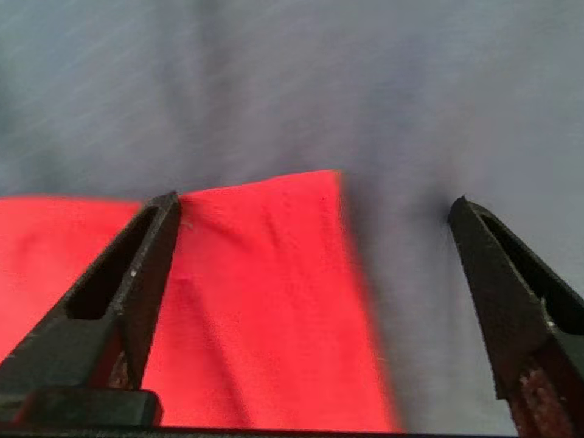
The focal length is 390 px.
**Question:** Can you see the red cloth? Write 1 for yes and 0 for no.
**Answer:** 1

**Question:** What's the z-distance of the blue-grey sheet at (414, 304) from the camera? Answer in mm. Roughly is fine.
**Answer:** In this image, the depth of the blue-grey sheet at (414, 304) is roughly 130 mm.

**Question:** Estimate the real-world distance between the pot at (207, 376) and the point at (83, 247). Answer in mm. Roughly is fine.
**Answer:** This photo doesn't show any pot.

